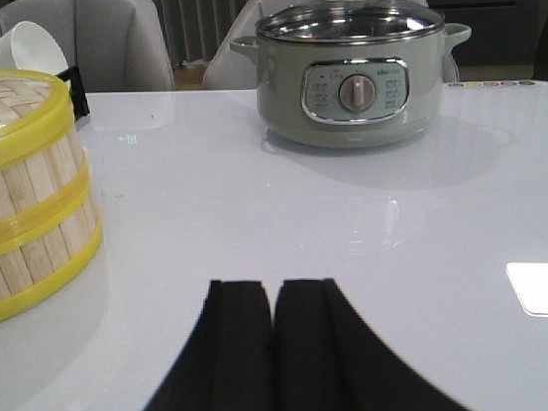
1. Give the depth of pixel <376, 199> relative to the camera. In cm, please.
Approx. 50.7cm.
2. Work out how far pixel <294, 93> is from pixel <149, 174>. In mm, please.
Approx. 201mm.
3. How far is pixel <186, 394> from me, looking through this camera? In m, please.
Approx. 0.080m.
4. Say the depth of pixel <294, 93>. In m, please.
Approx. 0.568m.
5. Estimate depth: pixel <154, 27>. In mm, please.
Approx. 940mm.
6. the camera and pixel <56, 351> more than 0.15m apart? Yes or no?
Yes.
